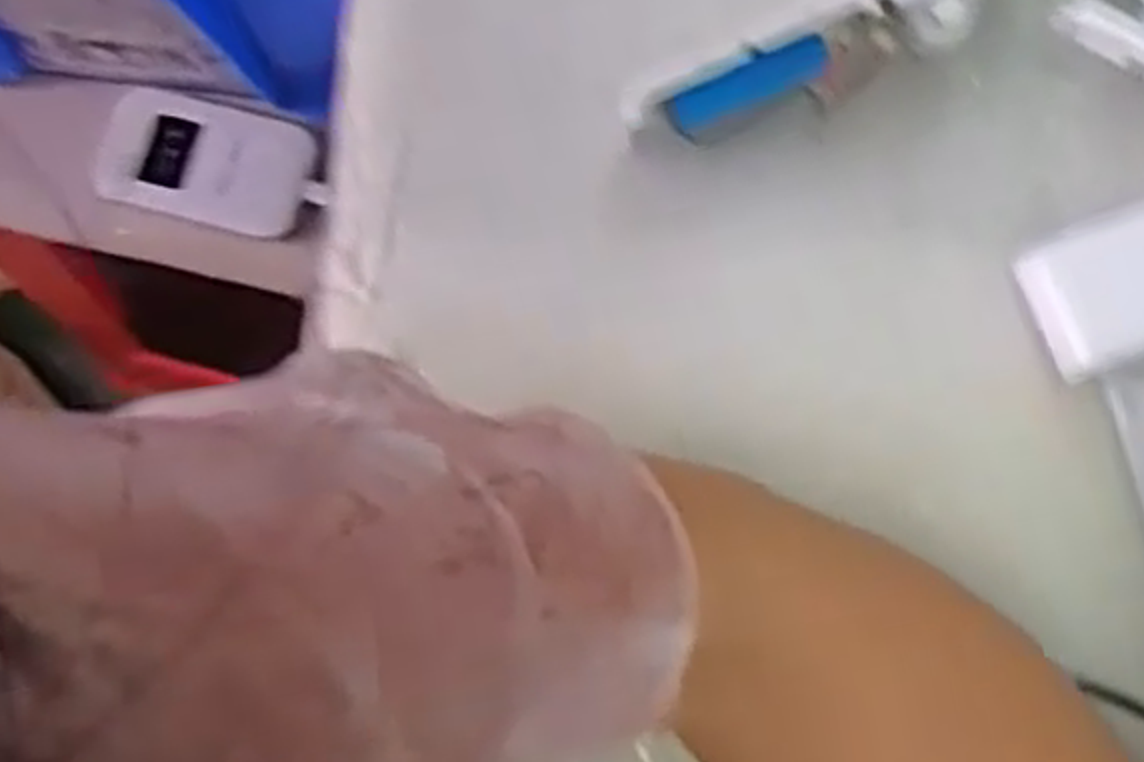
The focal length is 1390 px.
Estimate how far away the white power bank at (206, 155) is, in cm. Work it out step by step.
Edge pixels: (100, 136), (310, 194)
Real size ≈ 10.5 cm
Size in pixels = √((310 - 100)² + (194 - 136)²) = 218 px
Distance = focal length × real size / size in pixels = 1390 × 10.5 / 218 = 66.9 cm
